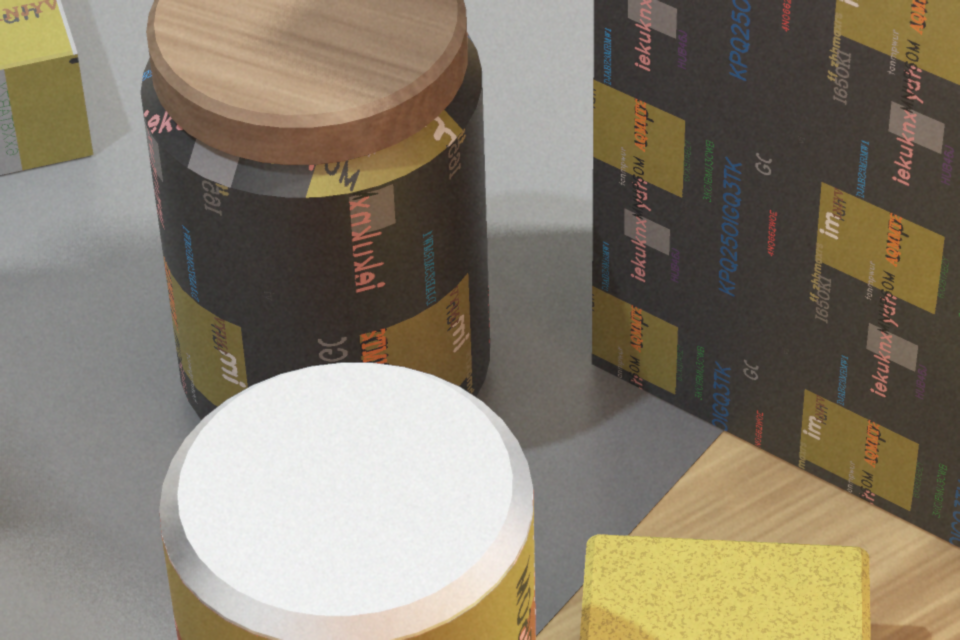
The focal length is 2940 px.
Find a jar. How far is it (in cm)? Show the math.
Location: (318, 188)
Endpoints: (157, 210), (485, 200)
Size in the image = √((485 - 157)² + (210 - 200)²) = 328 px
Actual size ≈ 7.8 cm
Distance = focal length · actual size / size in the image = 2940 · 7.8 / 328 = 69.9 cm
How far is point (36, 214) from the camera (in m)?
0.796
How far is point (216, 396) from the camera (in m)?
0.718
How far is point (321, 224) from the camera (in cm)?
66.2
